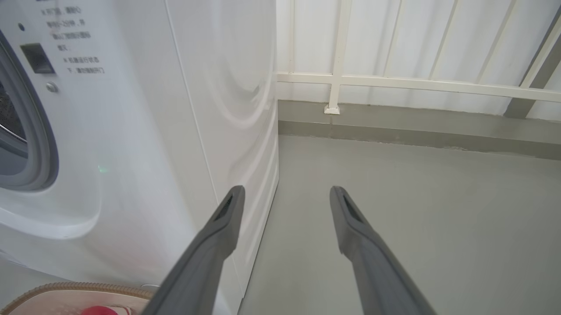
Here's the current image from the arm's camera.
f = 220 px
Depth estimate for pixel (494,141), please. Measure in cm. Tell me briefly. 89.9 cm from the camera.
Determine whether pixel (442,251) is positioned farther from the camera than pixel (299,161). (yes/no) no
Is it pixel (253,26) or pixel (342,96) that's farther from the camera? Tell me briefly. Farther: pixel (342,96)
